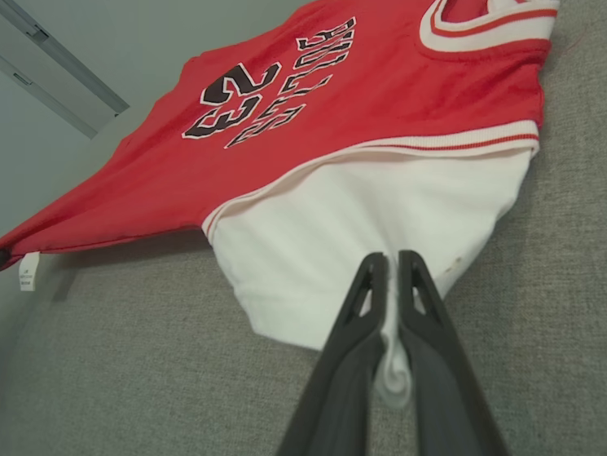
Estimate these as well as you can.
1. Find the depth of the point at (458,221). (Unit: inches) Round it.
5
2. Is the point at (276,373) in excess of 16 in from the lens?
Nope
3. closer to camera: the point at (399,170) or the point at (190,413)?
point at (399,170)
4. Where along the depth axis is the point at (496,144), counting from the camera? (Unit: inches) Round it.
6
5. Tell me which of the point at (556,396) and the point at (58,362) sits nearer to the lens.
point at (556,396)
